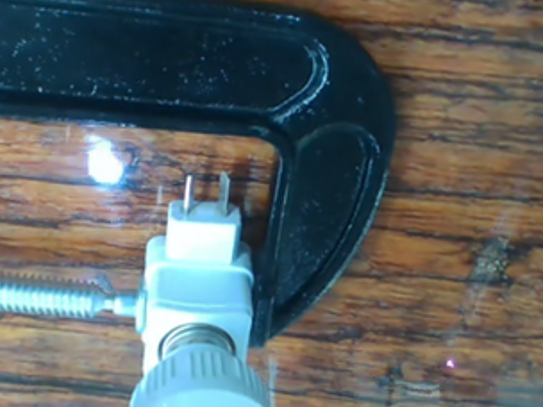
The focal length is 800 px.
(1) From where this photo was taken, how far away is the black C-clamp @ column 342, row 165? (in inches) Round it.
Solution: The black C-clamp @ column 342, row 165 sits about 11in away.
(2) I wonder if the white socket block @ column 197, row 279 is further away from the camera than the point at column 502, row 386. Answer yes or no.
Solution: No
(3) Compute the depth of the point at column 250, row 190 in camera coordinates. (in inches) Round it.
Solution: About 12in.
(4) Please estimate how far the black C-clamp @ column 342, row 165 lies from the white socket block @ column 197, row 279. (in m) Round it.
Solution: Roughly 0.07m.
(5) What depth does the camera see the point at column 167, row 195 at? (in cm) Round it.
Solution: Close to 31cm.
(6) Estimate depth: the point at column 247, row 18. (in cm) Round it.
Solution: 26cm from the camera.
